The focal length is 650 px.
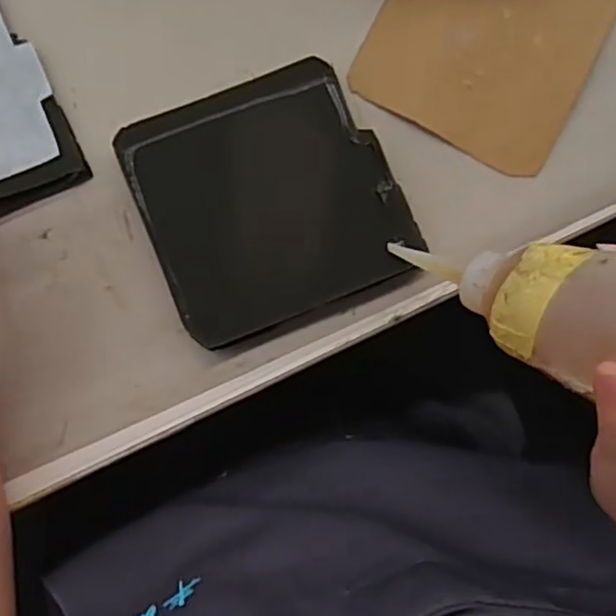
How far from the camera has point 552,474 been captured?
36.1cm

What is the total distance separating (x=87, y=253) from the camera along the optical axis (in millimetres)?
366

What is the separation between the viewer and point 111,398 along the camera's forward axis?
361 millimetres

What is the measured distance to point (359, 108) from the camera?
1.233ft

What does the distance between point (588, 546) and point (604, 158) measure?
22.3 centimetres

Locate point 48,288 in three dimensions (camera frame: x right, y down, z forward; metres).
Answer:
(-0.141, -0.011, 0.362)

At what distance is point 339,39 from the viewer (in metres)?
0.383

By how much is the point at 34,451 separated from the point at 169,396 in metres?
0.075

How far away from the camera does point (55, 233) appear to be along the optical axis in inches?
14.41

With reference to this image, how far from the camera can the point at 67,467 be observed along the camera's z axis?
1.173 ft

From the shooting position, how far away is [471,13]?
381 mm

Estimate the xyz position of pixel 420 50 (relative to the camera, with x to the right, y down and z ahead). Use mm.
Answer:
(67, -153, 382)

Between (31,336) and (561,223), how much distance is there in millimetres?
311

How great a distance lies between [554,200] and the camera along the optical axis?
1.256 ft

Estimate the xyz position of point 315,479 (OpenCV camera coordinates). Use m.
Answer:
(0.005, 0.091, 0.347)
